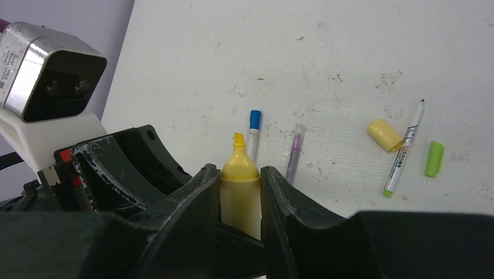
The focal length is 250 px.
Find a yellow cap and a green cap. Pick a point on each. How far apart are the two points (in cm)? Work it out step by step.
Yellow cap: pixel (384, 135), depth ≈ 31.9 cm
Green cap: pixel (433, 158), depth ≈ 29.9 cm
Gap in the image plane ≈ 5.6 cm
Depth gap = 31.9 - 29.9 = 2.0 cm
Total distance = √(gap in the image plane² + depth gap²) = √(5.6² + 2.0²) = 5.9 cm
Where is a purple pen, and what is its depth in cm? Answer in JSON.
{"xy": [295, 148], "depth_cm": 37.3}
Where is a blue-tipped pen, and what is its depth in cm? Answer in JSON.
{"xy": [254, 132], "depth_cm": 40.4}
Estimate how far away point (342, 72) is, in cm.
37.6
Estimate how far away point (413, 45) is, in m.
0.34
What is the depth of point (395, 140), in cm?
31.2
